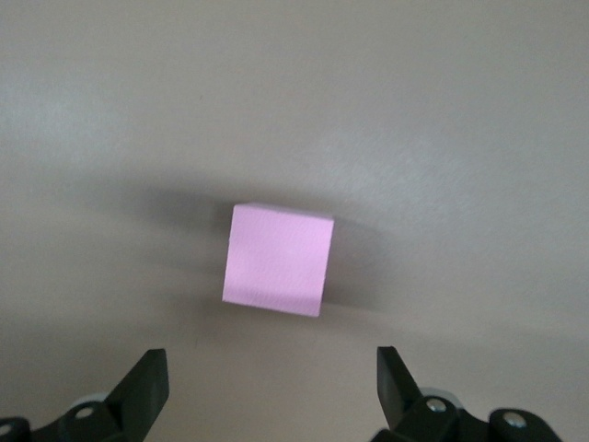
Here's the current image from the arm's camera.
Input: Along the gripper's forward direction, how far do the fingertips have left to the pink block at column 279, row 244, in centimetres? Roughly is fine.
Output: approx. 5 cm
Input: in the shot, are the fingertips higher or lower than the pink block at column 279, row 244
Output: lower
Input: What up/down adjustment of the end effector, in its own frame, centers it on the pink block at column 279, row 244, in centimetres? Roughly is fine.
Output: up: 4 cm
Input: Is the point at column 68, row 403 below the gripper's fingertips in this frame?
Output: yes
